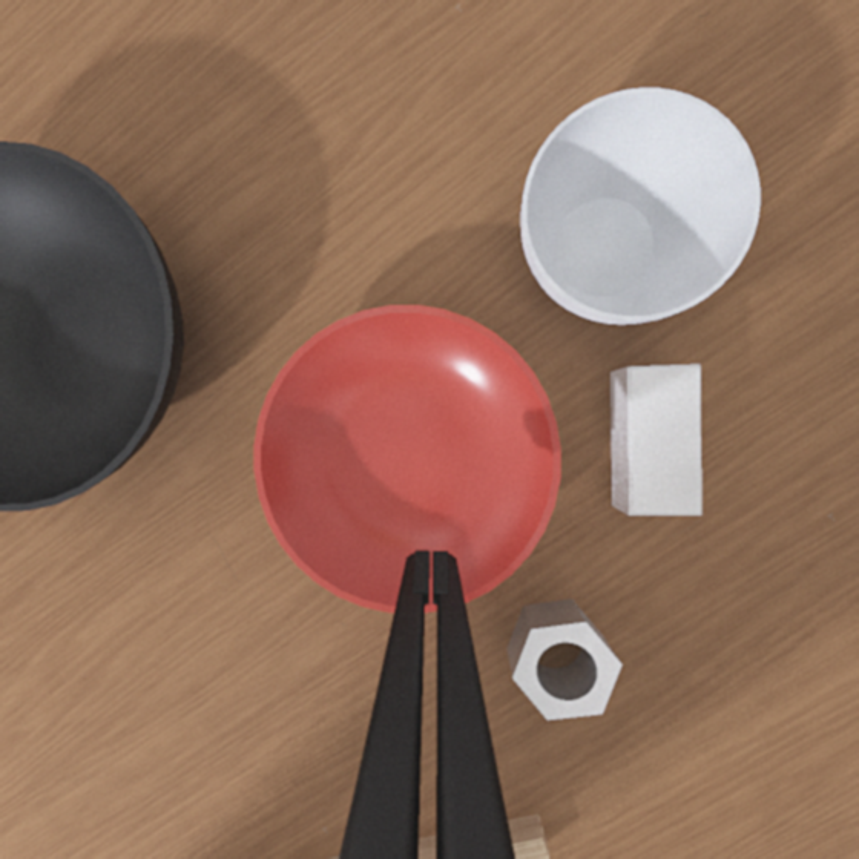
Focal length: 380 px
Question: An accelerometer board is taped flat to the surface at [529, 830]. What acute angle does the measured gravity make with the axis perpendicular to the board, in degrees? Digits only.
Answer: 90

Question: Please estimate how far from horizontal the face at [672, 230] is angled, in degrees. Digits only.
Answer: 46

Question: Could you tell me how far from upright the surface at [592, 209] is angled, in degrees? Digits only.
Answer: 89

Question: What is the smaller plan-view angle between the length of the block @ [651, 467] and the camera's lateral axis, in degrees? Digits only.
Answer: 88

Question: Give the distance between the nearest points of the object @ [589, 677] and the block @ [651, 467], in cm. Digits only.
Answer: 4.7

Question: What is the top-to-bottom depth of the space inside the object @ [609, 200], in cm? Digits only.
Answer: 3.3

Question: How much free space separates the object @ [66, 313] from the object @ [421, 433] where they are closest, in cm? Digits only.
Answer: 3.5

